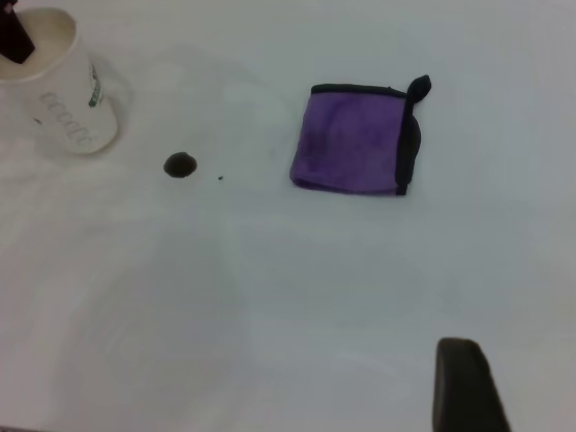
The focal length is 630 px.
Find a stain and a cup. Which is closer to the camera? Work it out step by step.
Stain: pixel (180, 163), depth ~ 60.5 cm
Cup: pixel (62, 100), depth ~ 53.8 cm
Compare the depths: 53.8 < 60.5
Closer to the camera: cup
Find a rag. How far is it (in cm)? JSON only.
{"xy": [352, 140], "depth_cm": 59.5}
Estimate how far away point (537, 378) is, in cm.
47.1
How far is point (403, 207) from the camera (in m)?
0.560
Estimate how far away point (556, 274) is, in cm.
51.5
